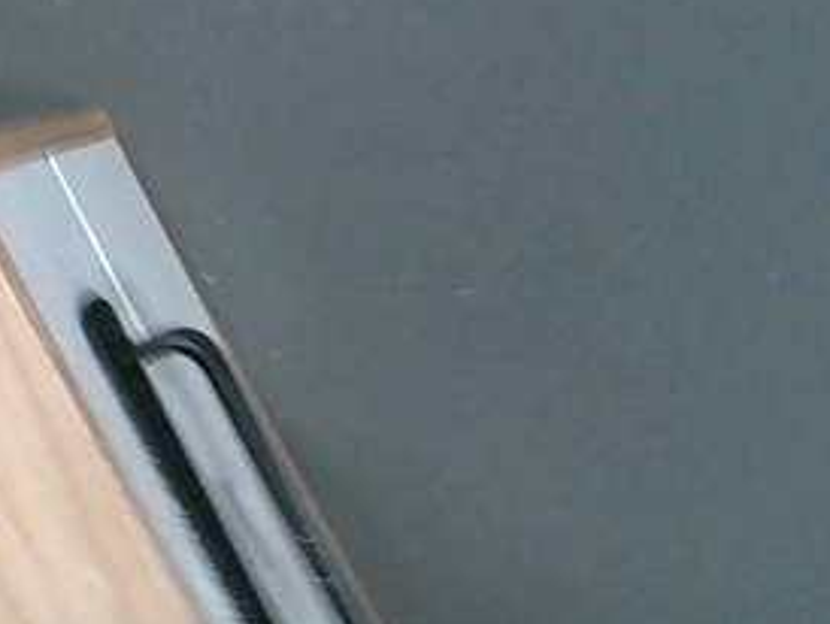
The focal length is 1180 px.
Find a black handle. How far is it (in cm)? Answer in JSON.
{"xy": [122, 355], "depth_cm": 39.7}
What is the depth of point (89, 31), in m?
0.54
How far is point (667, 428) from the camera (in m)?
0.54
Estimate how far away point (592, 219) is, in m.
0.53
